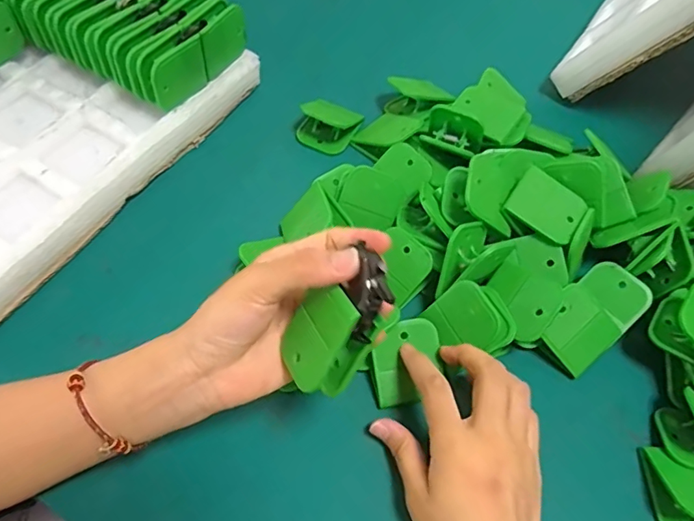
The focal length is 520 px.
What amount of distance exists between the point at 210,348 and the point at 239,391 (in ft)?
0.105

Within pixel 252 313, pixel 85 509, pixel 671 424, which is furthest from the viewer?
pixel 671 424

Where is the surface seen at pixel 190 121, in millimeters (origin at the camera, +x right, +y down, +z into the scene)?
(-133, -115, 445)

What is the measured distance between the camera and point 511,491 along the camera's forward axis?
0.273m

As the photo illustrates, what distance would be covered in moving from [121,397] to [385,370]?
0.540 ft

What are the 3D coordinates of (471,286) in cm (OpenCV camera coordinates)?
(8.2, 1.8, 34.5)

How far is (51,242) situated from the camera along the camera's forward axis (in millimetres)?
366

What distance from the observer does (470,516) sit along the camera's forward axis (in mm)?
264

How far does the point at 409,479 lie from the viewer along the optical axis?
299mm

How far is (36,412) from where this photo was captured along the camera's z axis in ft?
0.905

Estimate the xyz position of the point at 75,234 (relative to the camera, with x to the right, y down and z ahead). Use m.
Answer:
(-0.203, -0.018, 0.383)

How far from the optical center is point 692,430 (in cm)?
34.4

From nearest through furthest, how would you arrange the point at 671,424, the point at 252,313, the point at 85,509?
1. the point at 252,313
2. the point at 85,509
3. the point at 671,424

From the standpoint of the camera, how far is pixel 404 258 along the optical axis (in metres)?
0.381

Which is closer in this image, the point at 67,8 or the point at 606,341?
the point at 606,341

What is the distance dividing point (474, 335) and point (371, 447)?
10.0cm

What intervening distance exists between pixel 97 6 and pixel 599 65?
1.429 ft

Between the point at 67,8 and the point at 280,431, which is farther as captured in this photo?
the point at 67,8

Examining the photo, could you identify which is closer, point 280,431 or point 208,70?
point 280,431

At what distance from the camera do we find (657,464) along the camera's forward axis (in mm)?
324

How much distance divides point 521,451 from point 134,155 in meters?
0.349

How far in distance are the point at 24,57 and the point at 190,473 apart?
0.398m

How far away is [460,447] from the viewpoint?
28.2 centimetres
